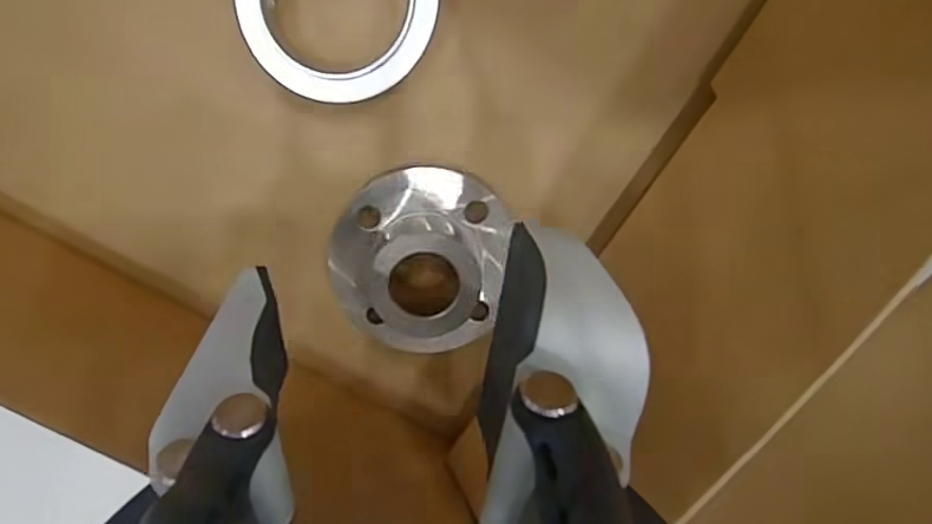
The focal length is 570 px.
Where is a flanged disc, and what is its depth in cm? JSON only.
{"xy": [414, 279], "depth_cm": 17.8}
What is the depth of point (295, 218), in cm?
18.0
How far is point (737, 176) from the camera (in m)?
0.145
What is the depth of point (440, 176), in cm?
16.8
